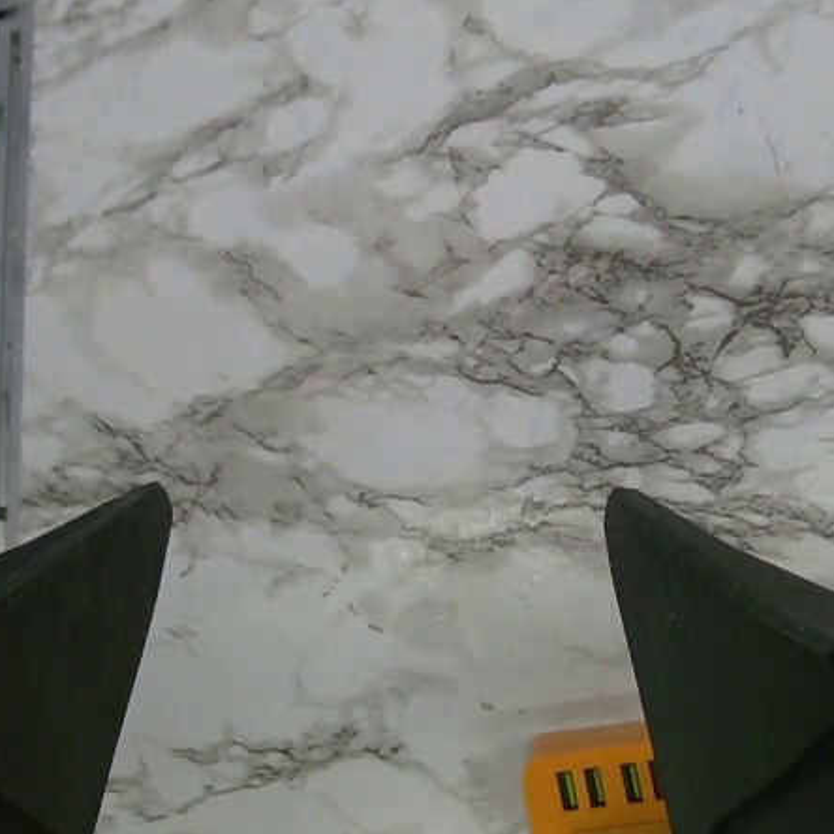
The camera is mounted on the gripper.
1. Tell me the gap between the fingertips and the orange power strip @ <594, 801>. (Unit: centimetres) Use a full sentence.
The straight-line distance between the gripper tips and the orange power strip @ <594, 801> is 16.3 cm.
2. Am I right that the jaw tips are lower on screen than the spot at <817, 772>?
No.
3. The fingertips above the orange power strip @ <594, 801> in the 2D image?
Yes.
